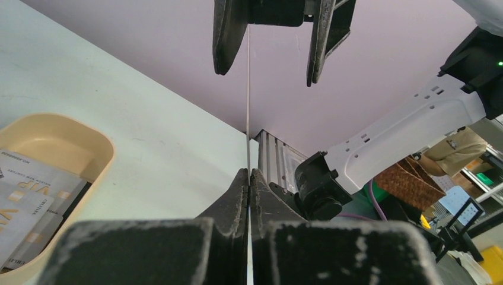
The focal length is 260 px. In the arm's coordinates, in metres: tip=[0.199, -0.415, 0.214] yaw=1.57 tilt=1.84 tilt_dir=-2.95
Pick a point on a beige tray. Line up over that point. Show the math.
Beige tray: pixel (49, 138)
Where the gripper would land: below the picture
Error right in the picture ≈ -0.174 m
Error up in the picture ≈ 0.151 m
Picture right, in the arm's axes = (cos(yaw), sin(yaw)) = (cos(1.57), sin(1.57)) = (0.001, 1.000)
Picture up, in the arm's axes = (-sin(yaw), cos(yaw)) = (-1.000, 0.001)
Move = error right * picture right + error up * picture up = -0.174 * (0.001, 1.000) + 0.151 * (-1.000, 0.001) = (-0.151, -0.174) m
New position = tip + move = (0.199, -0.415) + (-0.151, -0.174) = (0.048, -0.589) m
Length of the move = sqrt((-0.151)^2 + (-0.174)^2) = 0.230 m
Lined up before the move (within 0.02 m)? 0.230 >= 0.02, so no
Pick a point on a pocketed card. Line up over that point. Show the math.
Pocketed card: pixel (37, 177)
Where the gripper would land: below the picture
Error right in the picture ≈ -0.145 m
Error up in the picture ≈ 0.086 m
Picture right, in the arm's axes = (cos(yaw), sin(yaw)) = (cos(1.57), sin(1.57)) = (0.001, 1.000)
Picture up, in the arm's axes = (-sin(yaw), cos(yaw)) = (-1.000, 0.001)
Move = error right * picture right + error up * picture up = -0.145 * (0.001, 1.000) + 0.086 * (-1.000, 0.001) = (-0.086, -0.145) m
New position = tip + move = (0.199, -0.415) + (-0.086, -0.145) = (0.113, -0.560) m
Length of the move = sqrt((-0.086)^2 + (-0.145)^2) = 0.169 m
Lined up before the move (within 0.02 m)? 0.169 >= 0.02, so no
